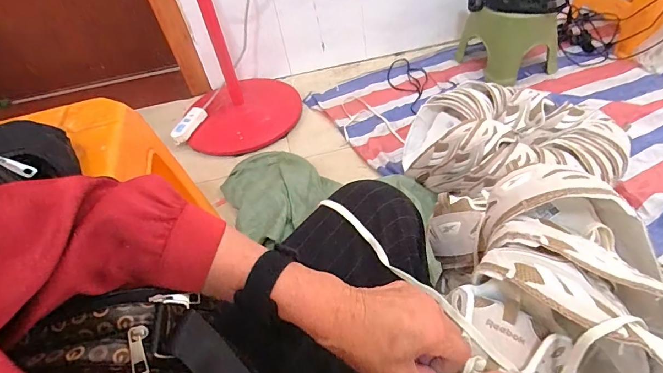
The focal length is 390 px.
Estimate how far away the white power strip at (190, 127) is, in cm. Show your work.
Endpoints: (203, 108), (175, 142)
Physical size ~ 15.4 cm
Apparent size = sqrt((203 - 175)**2 + (142 - 108)**2) = 44 px
Distance from the camera = focal length * physical size / apparent size = 390 * 15.4 / 44 = 136.5 cm
